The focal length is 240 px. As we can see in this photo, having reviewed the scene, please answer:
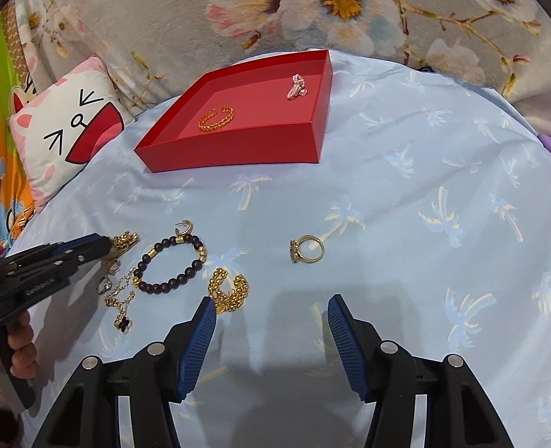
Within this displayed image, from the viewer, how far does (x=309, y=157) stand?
0.751ft

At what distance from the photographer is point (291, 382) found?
0.363 feet

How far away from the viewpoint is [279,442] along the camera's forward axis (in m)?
0.086

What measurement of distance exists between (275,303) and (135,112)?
714 millimetres

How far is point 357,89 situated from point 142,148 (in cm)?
31.0

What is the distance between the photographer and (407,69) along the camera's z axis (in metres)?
0.285

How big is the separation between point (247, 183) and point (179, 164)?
110mm

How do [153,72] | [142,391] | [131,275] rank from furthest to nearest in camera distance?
[153,72] → [131,275] → [142,391]

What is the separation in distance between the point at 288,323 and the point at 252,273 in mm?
46

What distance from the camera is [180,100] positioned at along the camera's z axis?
34.7 centimetres

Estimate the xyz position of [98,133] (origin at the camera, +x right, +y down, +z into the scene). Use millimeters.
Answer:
(-446, -240, 455)

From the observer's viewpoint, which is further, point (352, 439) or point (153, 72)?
point (153, 72)

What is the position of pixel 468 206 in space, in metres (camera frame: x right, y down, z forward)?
(0.167, -0.019, 0.157)

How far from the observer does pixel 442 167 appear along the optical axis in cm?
20.0

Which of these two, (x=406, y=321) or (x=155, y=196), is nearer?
(x=406, y=321)

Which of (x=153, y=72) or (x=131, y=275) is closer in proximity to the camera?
(x=131, y=275)

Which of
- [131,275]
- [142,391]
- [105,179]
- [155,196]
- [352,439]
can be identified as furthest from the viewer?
[105,179]

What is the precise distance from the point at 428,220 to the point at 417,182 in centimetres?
5.1

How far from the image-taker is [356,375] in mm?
70

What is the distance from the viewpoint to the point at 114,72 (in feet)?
1.553

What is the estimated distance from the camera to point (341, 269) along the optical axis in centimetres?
15.3

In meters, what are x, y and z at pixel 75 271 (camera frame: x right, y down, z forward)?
(-0.172, 0.037, 0.149)

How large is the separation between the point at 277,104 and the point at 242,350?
1.053ft
